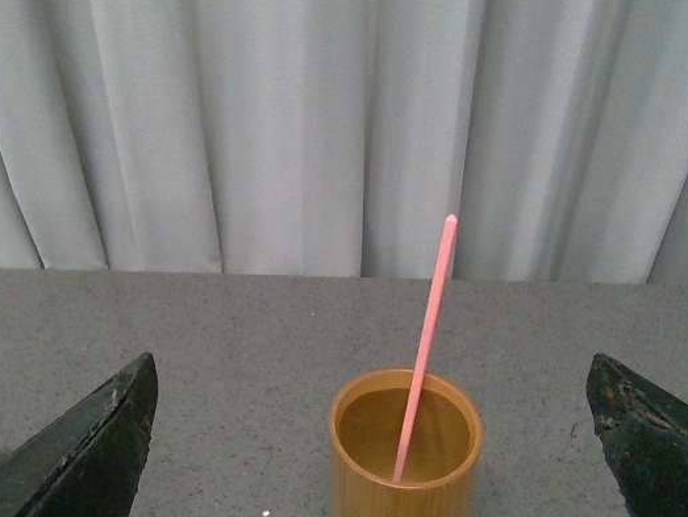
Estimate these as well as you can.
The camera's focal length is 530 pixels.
### Guess how far point (x=579, y=111) is from the lens.
56.3cm

### depth of point (x=413, y=396)
31.2cm

### How far is point (x=105, y=336) beyond point (x=437, y=387) as seen from the camera?
21.4cm

### Measure how far point (x=437, y=387) and point (x=437, y=195) are from each other.
31.1cm

